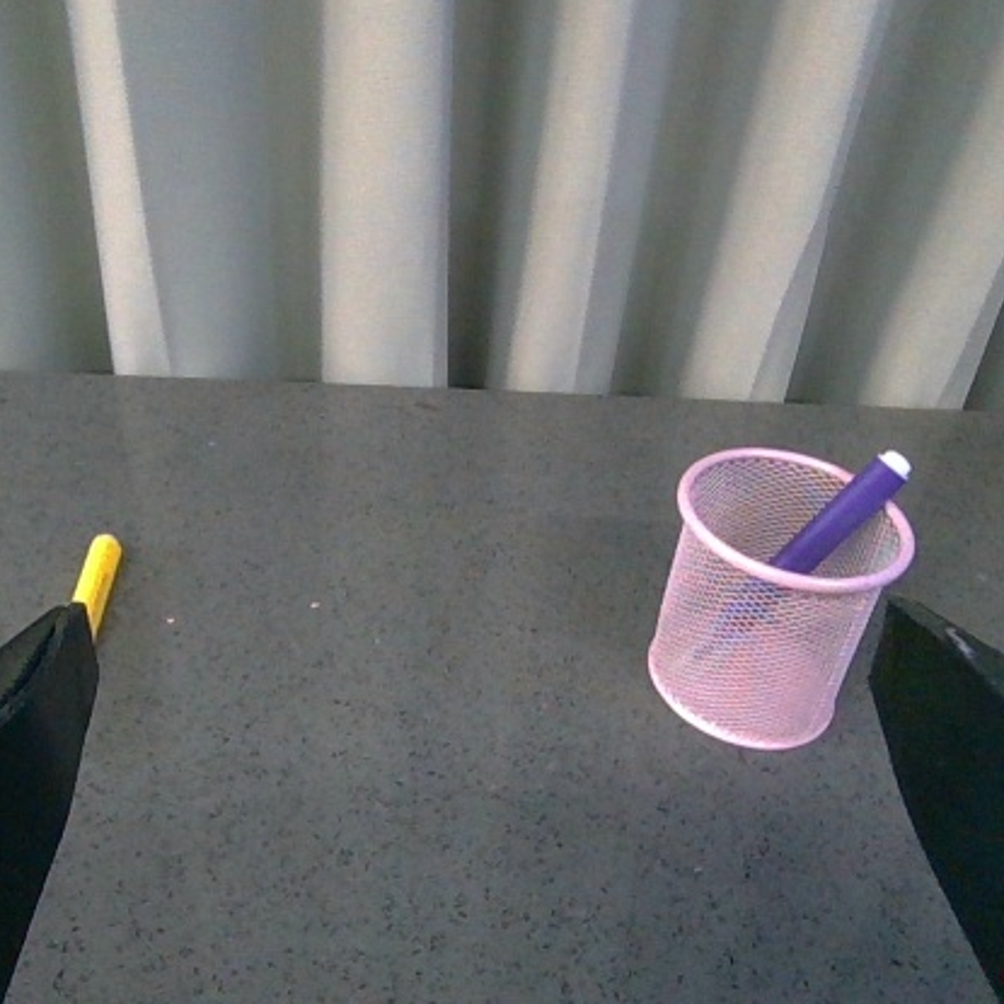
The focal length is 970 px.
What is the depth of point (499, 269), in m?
0.657
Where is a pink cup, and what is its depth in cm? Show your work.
Location: (753, 647)
Edges: (694, 723), (824, 464)
Span in pixels = √((824 − 694)² + (723 − 464)²) = 290 px
True span ≈ 12.5 cm
Distance from the camera = focal length × true span / span in pixels = 970 × 12.5 / 290 = 41.8 cm
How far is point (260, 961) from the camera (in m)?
0.321
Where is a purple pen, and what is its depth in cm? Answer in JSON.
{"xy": [864, 494], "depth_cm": 38.6}
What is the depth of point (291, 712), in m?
0.416
